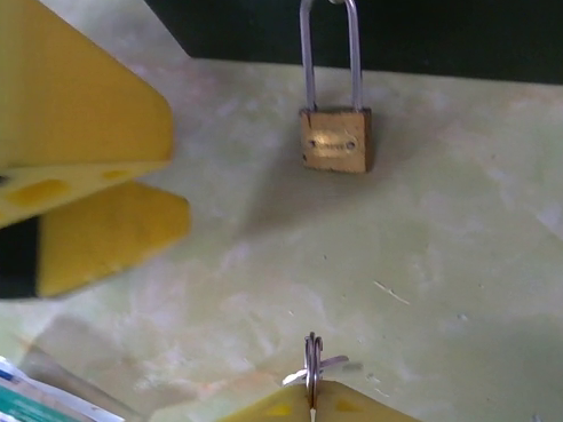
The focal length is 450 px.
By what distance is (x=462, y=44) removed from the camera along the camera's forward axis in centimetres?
17.6

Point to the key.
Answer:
(315, 360)

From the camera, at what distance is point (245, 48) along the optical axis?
0.24 m

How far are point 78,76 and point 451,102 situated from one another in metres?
0.16

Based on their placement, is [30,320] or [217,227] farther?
[30,320]

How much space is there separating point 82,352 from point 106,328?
17mm

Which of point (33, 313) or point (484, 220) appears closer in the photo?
point (484, 220)

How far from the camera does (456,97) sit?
0.629 feet

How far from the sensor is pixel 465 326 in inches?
6.02

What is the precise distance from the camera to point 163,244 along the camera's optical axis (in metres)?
0.18

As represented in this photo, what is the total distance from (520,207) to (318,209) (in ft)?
0.26

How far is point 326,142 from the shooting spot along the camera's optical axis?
0.19 metres

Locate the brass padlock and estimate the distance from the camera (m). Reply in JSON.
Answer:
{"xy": [335, 141], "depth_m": 0.185}

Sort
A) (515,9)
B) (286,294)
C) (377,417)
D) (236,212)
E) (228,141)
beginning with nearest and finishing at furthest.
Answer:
(377,417), (515,9), (286,294), (236,212), (228,141)

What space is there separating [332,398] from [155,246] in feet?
0.38

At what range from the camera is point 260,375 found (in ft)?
0.57

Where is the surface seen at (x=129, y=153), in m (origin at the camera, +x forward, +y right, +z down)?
(0.089, -0.029, -0.011)

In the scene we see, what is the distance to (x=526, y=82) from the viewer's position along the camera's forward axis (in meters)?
0.18

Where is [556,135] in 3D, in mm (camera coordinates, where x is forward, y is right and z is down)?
(168, 107, -29)
